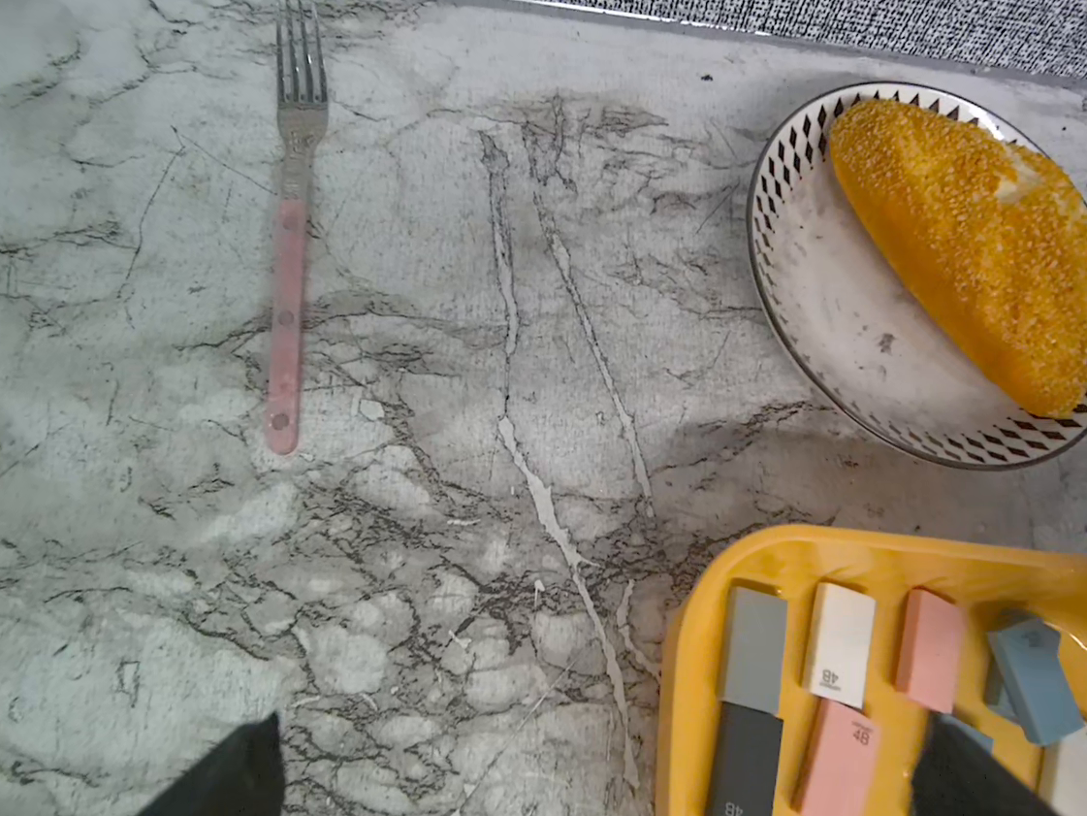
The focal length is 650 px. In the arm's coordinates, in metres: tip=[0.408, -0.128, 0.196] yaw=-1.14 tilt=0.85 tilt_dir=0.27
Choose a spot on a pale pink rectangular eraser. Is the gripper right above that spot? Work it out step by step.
Pale pink rectangular eraser: pixel (845, 740)
Where the gripper would land: (505, 690)
Offset right in the picture ~ 0.139 m
Offset up in the picture ~ -0.018 m
Picture right, in the arm's axes = (cos(yaw), sin(yaw)) = (cos(-1.14), sin(-1.14)) = (0.418, -0.909)
Picture up, in the arm's axes = (-sin(yaw), cos(yaw)) = (0.909, 0.418)
Move = offset right * picture right + offset up * picture up = 0.139 * (0.418, -0.909) + (-0.018) * (0.909, 0.418) = (0.042, -0.134) m
Target = tip + move = (0.408, -0.128) + (0.042, -0.134) = (0.450, -0.262) m
Distance to move = sqrt(0.042**2 + (-0.134)**2) = 0.140 m
Lined up (within 0.02 m)? 0.140 >= 0.02, so no
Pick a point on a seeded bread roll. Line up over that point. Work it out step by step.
Seeded bread roll: pixel (974, 214)
Where the gripper would land: (505, 690)
Offset right in the picture ~ 0.194 m
Offset up in the picture ~ 0.184 m
Picture right, in the arm's axes = (cos(yaw), sin(yaw)) = (cos(-1.14), sin(-1.14)) = (0.418, -0.909)
Picture up, in the arm's axes = (-sin(yaw), cos(yaw)) = (0.909, 0.418)
Move = offset right * picture right + offset up * picture up = 0.194 * (0.418, -0.909) + 0.184 * (0.909, 0.418) = (0.248, -0.099) m
Target = tip + move = (0.408, -0.128) + (0.248, -0.099) = (0.656, -0.227) m
Distance to move = sqrt(0.248**2 + (-0.099)**2) = 0.267 m
Lined up to begin with (within 0.02 m)? 0.267 >= 0.02, so no
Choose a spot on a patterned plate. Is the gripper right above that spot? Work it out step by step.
Patterned plate: pixel (864, 340)
Where the gripper would land: (505, 690)
Offset right in the picture ~ 0.177 m
Offset up in the picture ~ 0.155 m
Picture right, in the arm's axes = (cos(yaw), sin(yaw)) = (cos(-1.14), sin(-1.14)) = (0.418, -0.909)
Picture up, in the arm's axes = (-sin(yaw), cos(yaw)) = (0.909, 0.418)
Move = offset right * picture right + offset up * picture up = 0.177 * (0.418, -0.909) + 0.155 * (0.909, 0.418) = (0.215, -0.096) m
Target = tip + move = (0.408, -0.128) + (0.215, -0.096) = (0.623, -0.224) m
Distance to move = sqrt(0.215**2 + (-0.096)**2) = 0.235 m
Lined up (within 0.02 m)? 0.235 >= 0.02, so no
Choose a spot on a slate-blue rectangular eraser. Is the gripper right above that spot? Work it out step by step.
Slate-blue rectangular eraser: pixel (1025, 647)
Where the gripper would land: (505, 690)
Offset right in the picture ~ 0.229 m
Offset up in the picture ~ 0.016 m
Picture right, in the arm's axes = (cos(yaw), sin(yaw)) = (cos(-1.14), sin(-1.14)) = (0.418, -0.909)
Picture up, in the arm's axes = (-sin(yaw), cos(yaw)) = (0.909, 0.418)
Move = offset right * picture right + offset up * picture up = 0.229 * (0.418, -0.909) + 0.016 * (0.909, 0.418) = (0.110, -0.201) m
Target = tip + move = (0.408, -0.128) + (0.110, -0.201) = (0.518, -0.329) m
Distance to move = sqrt(0.110**2 + (-0.201)**2) = 0.229 m
Lined up (within 0.02 m)? 0.229 >= 0.02, so no
